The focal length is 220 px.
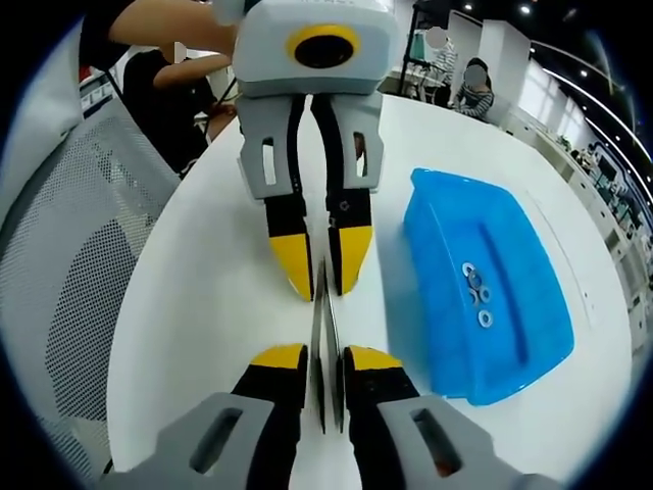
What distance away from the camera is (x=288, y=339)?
0.124 metres

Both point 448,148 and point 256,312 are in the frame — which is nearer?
point 256,312

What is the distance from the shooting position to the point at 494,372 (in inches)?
4.11

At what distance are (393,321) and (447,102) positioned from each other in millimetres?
2466

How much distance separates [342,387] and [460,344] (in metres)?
0.071

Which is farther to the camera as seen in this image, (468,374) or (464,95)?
(464,95)

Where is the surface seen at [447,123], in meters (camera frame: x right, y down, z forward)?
(0.310, -0.326, 0.424)

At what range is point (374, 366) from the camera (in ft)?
0.271

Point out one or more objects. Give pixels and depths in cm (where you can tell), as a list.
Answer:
- tweezers (333, 332): 12.9 cm
- container (509, 357)
- washers (478, 295): 14.2 cm

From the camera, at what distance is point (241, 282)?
0.477ft

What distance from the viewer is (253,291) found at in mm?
142

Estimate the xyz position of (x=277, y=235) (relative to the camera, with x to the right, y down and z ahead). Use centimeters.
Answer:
(-2.8, -0.8, 11.5)

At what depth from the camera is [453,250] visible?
17.0 cm

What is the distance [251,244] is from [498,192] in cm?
23.5

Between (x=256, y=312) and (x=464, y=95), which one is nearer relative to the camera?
(x=256, y=312)

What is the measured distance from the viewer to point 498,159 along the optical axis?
332mm

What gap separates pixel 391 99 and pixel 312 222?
0.551 meters

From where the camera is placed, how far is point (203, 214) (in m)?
0.183
